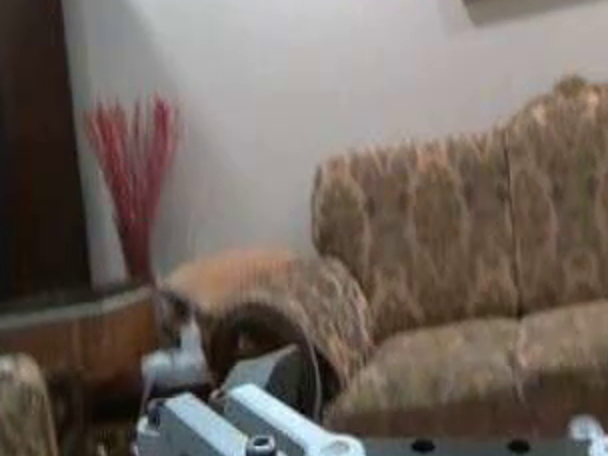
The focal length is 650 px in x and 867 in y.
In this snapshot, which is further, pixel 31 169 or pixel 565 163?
pixel 31 169

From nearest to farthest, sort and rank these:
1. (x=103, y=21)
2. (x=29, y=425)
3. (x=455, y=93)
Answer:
(x=29, y=425) < (x=455, y=93) < (x=103, y=21)

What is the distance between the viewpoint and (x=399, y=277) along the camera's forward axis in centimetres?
230.9

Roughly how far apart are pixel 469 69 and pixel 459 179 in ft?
1.430

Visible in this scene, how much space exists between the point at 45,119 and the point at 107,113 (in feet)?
0.973

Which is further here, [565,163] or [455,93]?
[455,93]

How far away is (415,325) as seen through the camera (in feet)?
7.425

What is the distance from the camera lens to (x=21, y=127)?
111.36 inches

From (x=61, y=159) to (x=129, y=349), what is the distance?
99.3 cm

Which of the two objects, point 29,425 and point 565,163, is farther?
point 565,163

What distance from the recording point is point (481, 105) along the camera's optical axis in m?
2.515

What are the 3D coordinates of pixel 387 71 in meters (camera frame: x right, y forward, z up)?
(0.343, 2.635, 0.484)

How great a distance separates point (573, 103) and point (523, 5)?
0.425 meters

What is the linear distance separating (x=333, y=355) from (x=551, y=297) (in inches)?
30.46

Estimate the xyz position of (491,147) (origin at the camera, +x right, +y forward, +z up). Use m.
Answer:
(0.673, 2.265, 0.217)

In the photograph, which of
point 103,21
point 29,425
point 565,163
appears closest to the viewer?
point 29,425

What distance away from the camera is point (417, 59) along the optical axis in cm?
259.2

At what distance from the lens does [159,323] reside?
247.6cm

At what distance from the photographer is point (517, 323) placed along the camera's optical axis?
81.26 inches

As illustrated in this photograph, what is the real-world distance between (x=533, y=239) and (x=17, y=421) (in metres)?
1.545

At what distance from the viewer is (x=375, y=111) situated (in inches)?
104.73

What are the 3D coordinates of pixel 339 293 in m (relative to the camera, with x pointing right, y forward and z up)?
(0.125, 2.208, -0.160)

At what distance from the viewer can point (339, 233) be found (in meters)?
2.407
